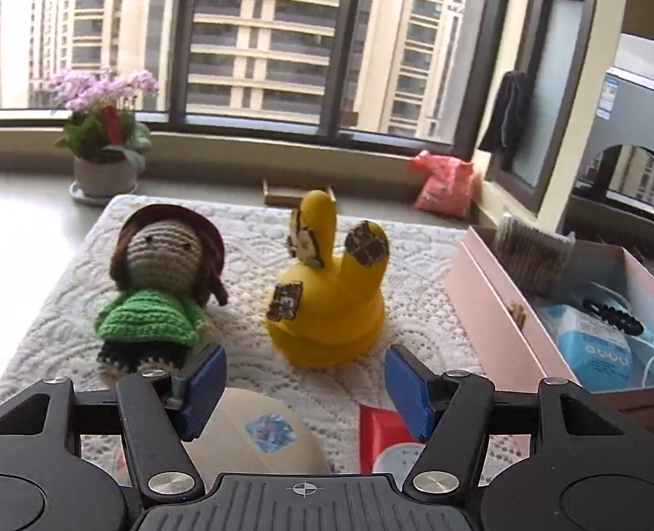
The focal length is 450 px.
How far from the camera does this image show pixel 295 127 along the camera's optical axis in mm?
1911

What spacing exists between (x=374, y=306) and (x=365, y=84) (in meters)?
1.781

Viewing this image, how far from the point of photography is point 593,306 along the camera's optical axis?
34.3cm

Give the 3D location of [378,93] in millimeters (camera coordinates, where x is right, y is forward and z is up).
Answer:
(239, 1920, 773)

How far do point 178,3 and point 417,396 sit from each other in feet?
6.203

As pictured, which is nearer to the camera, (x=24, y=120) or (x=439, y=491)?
(x=439, y=491)

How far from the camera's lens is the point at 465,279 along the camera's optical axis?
0.361 m

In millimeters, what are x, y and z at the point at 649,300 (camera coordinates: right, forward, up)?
(314, 353, -38)

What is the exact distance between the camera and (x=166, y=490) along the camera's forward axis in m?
0.058

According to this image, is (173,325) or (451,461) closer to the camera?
(451,461)

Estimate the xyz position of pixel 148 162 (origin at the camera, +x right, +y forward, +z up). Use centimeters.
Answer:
(-77.0, 180.0, 44.2)

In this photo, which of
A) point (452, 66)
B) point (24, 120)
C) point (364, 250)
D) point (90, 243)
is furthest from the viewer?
point (452, 66)

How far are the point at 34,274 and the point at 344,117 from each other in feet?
4.702

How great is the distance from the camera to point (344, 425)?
254 mm

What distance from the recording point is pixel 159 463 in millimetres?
65

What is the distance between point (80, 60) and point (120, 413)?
2.070 metres

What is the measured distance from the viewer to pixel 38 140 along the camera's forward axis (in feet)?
5.261

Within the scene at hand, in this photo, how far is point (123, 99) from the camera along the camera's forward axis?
1434mm

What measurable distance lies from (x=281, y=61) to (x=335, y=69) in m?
0.233

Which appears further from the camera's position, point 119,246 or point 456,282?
point 456,282

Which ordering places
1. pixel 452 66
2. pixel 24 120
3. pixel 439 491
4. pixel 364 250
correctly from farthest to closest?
pixel 452 66 → pixel 24 120 → pixel 364 250 → pixel 439 491

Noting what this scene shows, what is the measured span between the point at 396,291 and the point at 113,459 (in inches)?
10.39

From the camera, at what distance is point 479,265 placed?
34.1 centimetres
